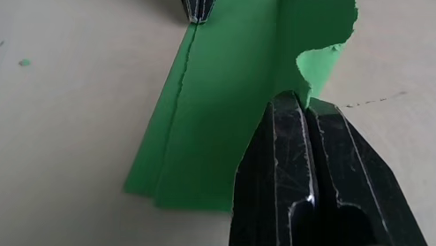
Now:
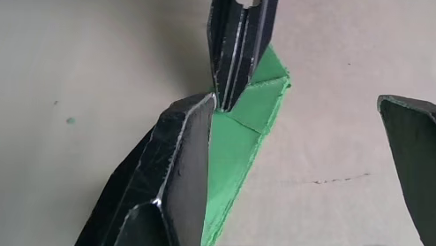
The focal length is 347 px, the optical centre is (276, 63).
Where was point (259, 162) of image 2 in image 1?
hidden
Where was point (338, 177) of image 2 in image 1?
[372, 98]
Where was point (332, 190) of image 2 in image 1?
[369, 112]
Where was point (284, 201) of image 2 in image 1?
hidden
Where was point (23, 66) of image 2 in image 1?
out of view
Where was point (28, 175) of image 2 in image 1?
out of view
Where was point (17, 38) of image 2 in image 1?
out of view
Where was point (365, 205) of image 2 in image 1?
[410, 124]
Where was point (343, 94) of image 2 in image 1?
hidden
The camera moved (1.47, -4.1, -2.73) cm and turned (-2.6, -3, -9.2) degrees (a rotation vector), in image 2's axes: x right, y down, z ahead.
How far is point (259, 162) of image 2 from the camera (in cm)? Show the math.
In image 1: hidden, so can't triangulate
Depth by eye ~ 16.3 cm
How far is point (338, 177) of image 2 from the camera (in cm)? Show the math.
In image 1: (372, 98)
Lens distortion: small
With the camera's turn undone = (372, 98) rotated by (2.6, 3, 9.2) degrees = (386, 99)
Disparity in y = 99 - 177 = -78 px
Pixels from centre = 99 - 63 = 36 px
Depth = (focal length * move down - pixels from centre * move ahead) / disparity = (347 * (-4.1) - 36 * (-2.73)) / (-78) = (-1422.7 - (-98.28)) / (-78) = -1324.42 / (-78) = 17.0 cm
